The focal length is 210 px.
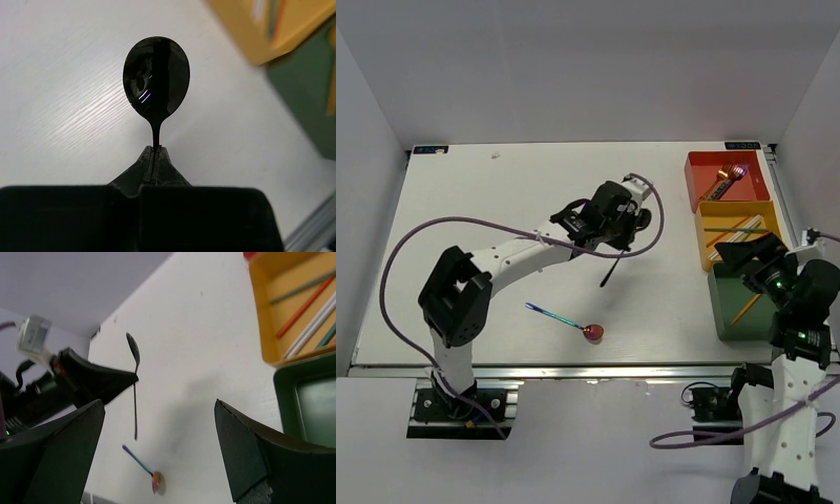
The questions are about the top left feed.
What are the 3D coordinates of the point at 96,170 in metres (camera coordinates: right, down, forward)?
(-0.088, 0.055, 0.268)

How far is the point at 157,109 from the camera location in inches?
5.10

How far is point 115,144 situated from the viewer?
27.2cm

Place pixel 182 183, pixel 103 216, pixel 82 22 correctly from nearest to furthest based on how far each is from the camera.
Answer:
1. pixel 103 216
2. pixel 182 183
3. pixel 82 22

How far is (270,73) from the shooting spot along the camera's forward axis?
0.29 m

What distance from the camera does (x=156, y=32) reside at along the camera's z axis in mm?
281

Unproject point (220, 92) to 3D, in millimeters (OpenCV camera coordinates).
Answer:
(81, -52, 296)

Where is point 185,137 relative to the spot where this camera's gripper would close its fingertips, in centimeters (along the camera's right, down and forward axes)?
(3.5, -0.4, 13.8)

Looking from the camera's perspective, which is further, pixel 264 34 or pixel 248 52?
pixel 248 52

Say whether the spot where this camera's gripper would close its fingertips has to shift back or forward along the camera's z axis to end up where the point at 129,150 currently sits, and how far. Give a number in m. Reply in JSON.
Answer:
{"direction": "forward", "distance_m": 0.126}

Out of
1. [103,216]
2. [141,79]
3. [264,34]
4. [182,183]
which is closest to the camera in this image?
[103,216]

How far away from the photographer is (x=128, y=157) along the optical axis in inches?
10.82

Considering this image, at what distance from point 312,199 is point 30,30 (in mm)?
470

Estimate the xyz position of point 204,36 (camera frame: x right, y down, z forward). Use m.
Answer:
(0.058, -0.130, 0.292)

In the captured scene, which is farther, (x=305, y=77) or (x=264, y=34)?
(x=305, y=77)

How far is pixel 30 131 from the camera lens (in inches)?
10.03

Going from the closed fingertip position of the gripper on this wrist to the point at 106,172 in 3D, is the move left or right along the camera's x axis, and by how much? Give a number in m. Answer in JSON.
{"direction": "left", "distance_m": 0.070}

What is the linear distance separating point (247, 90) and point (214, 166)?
0.12 metres

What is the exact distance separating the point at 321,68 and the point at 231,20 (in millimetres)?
174

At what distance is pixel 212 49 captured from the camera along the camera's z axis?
29.4 cm

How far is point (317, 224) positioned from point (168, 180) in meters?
0.36

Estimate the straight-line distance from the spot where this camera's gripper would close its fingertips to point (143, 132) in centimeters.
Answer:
13.1

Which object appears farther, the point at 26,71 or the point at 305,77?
the point at 305,77

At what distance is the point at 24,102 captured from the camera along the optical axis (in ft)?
0.83

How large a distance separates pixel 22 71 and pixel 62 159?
0.12m

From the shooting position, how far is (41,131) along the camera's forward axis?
25.7 cm

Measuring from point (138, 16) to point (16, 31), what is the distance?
153mm
